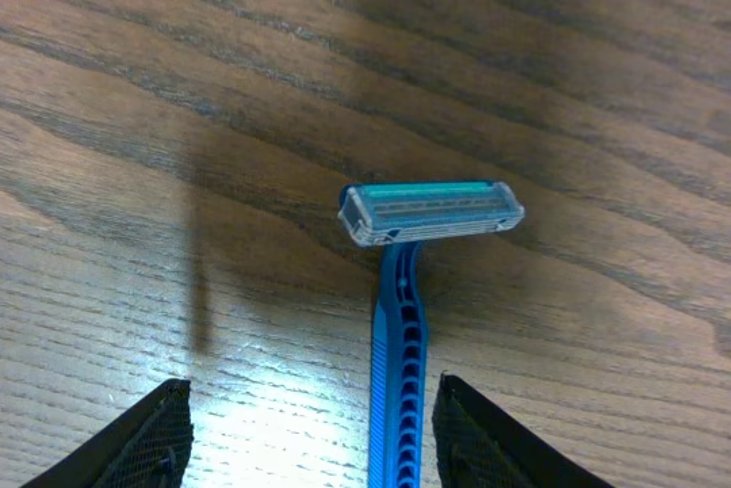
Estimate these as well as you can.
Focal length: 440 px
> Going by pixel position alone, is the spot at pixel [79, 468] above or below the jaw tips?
below
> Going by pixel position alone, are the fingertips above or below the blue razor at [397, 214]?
below
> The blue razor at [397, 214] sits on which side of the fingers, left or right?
right
